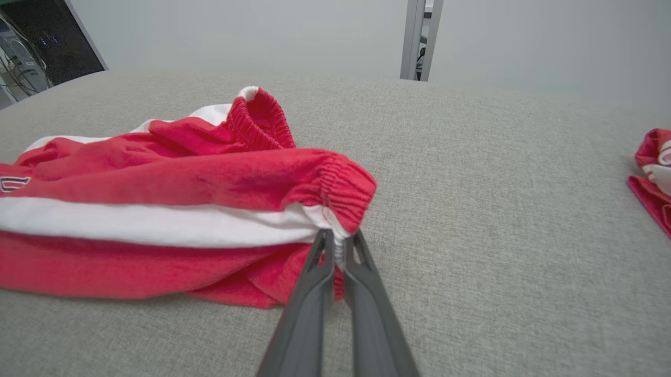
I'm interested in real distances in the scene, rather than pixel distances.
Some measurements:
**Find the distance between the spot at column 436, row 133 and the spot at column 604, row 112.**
205 millimeters

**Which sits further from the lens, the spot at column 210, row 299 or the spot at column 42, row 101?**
the spot at column 42, row 101

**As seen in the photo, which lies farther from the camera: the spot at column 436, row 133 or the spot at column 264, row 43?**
the spot at column 264, row 43

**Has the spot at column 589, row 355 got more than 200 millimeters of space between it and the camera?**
nope

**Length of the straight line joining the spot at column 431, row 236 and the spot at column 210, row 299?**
126 millimeters

